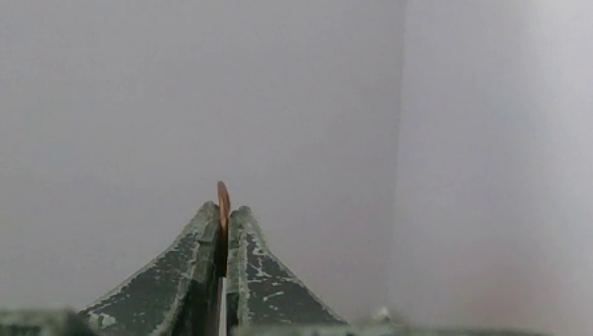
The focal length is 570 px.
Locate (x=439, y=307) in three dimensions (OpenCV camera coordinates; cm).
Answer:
(27.1, 26.4, 112.4)

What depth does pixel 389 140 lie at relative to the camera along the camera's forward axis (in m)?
1.089

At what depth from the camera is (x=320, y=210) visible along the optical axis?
3.369 feet

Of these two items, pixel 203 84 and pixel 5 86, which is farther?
pixel 203 84

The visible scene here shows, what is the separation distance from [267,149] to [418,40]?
0.334 metres

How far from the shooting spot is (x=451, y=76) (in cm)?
97.3

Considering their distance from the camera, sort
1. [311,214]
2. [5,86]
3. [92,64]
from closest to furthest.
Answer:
[5,86] < [92,64] < [311,214]

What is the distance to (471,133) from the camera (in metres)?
0.971

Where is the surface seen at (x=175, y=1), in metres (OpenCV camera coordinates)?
(-0.164, -0.225, 0.757)

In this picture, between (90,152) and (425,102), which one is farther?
(425,102)

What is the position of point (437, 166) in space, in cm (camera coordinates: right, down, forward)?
(24.8, -0.4, 104.2)

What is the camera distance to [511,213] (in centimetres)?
95.6

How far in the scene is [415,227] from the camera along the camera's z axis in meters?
1.119

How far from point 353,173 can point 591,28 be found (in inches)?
17.29

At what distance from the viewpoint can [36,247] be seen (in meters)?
0.717

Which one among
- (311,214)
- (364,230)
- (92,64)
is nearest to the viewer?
(92,64)

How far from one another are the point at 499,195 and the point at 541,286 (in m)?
0.155

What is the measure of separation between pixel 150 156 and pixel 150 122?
0.047 m

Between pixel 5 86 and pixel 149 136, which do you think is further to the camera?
pixel 149 136

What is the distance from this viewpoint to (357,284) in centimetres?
115.4

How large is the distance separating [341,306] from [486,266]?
0.944 ft

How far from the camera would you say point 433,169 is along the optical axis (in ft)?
3.444

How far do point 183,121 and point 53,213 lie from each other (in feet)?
0.708
